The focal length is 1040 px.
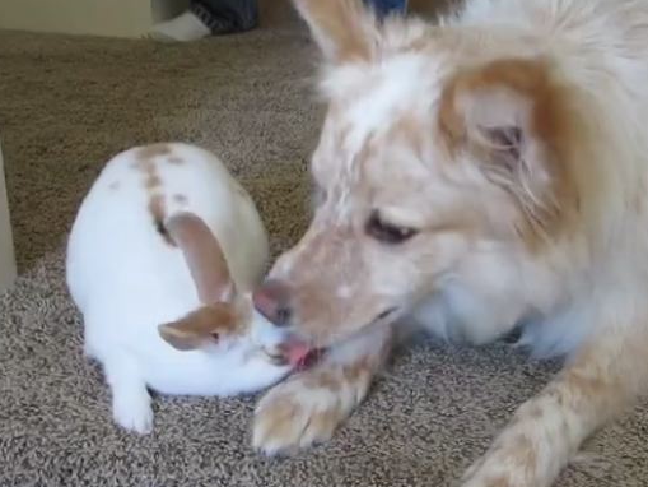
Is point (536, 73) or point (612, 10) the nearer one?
point (536, 73)

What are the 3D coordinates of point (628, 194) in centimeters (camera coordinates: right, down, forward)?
(36, -6, 122)

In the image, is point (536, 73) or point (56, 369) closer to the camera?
point (536, 73)

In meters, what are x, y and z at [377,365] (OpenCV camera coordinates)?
(0.07, 0.15, 1.30)

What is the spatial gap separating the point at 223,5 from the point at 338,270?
207cm

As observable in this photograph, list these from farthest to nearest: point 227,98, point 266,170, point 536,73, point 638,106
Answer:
1. point 227,98
2. point 266,170
3. point 638,106
4. point 536,73

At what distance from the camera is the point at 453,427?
47.2 inches

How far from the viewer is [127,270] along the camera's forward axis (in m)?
1.21

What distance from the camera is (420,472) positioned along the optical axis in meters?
1.11

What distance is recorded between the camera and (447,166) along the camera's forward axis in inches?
44.9

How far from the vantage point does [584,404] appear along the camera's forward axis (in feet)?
3.95

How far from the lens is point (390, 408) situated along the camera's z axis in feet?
4.07

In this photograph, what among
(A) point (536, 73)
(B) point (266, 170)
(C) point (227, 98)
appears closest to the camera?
(A) point (536, 73)

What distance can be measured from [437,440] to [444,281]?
0.19 meters

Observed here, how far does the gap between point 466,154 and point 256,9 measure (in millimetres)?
2223

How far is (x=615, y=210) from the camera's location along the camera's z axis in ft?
3.95

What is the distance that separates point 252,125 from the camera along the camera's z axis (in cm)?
222

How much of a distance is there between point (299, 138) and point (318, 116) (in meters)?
0.16

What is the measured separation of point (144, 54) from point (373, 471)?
193 centimetres

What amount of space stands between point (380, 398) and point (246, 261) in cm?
24

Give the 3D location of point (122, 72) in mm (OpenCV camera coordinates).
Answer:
(-499, -425, 2608)

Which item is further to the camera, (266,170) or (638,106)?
(266,170)

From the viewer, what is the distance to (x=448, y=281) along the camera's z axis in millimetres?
1226
